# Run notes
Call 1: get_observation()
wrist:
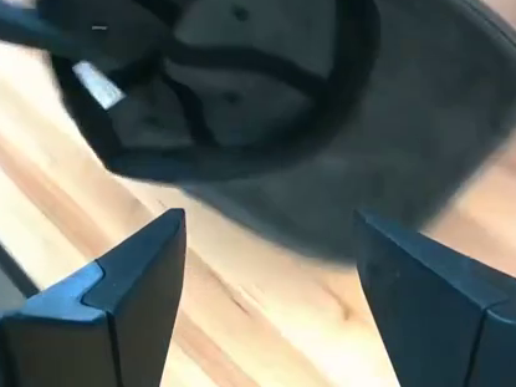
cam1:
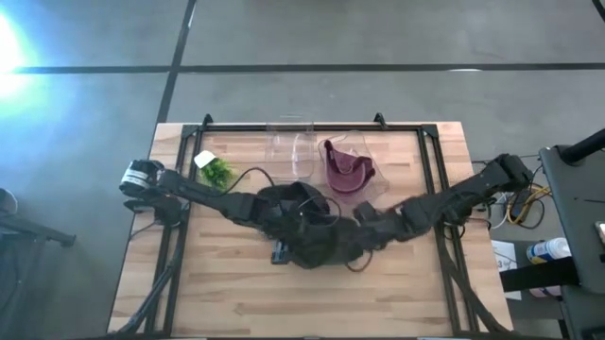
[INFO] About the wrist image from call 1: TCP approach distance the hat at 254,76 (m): 0.156
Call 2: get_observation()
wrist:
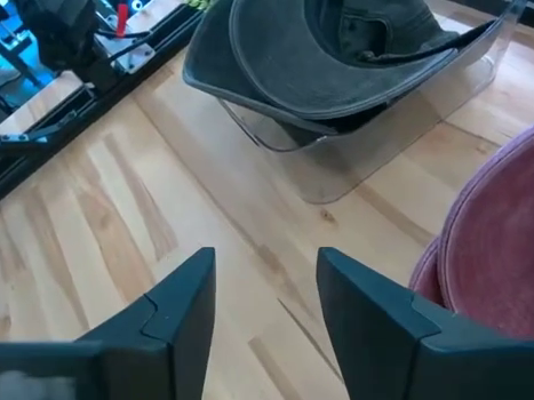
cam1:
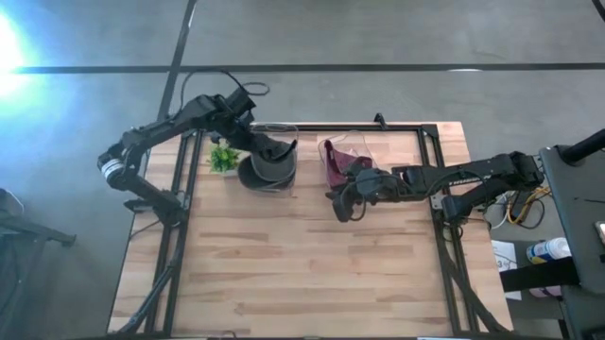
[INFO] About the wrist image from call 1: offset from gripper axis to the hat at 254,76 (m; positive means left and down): (0.002, -0.017)
